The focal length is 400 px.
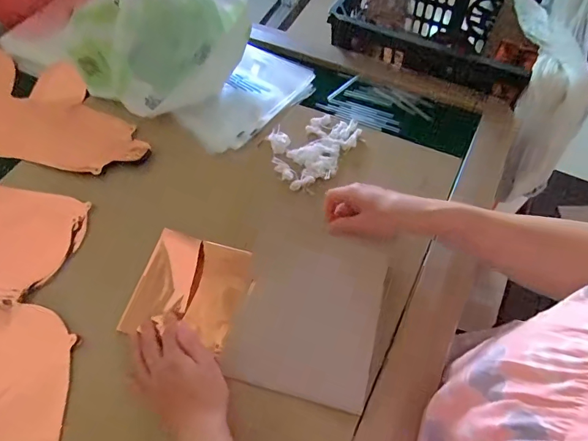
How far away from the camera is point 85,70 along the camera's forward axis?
667 millimetres

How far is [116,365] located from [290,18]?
2.245 meters

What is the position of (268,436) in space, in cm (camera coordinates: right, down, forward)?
(-2.6, 22.4, 41.2)

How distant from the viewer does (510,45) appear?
0.757 m

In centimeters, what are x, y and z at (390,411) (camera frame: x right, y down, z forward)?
(10.6, 21.0, 43.3)

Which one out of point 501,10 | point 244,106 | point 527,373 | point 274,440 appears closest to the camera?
point 527,373

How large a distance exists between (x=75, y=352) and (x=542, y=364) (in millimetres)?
461

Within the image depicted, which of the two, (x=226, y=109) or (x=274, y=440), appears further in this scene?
(x=226, y=109)

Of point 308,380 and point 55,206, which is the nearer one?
point 308,380

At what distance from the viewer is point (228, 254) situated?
19.49 inches

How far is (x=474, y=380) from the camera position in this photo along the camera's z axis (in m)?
0.331

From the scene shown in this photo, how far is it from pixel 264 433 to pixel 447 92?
56.5 centimetres

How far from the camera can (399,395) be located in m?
0.443

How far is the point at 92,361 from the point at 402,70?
0.617 metres

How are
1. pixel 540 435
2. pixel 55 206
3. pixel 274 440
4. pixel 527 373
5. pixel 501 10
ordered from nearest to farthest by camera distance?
pixel 540 435 → pixel 527 373 → pixel 274 440 → pixel 55 206 → pixel 501 10

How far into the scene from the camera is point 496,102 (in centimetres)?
63.0

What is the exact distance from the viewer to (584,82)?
1.808ft

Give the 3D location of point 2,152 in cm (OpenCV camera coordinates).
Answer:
(-45.2, -10.6, 62.4)

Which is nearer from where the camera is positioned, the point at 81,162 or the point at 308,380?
the point at 308,380

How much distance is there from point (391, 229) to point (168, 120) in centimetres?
39.4

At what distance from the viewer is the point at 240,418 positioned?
0.415 m

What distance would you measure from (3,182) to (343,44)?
590mm

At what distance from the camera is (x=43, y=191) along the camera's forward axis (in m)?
0.577
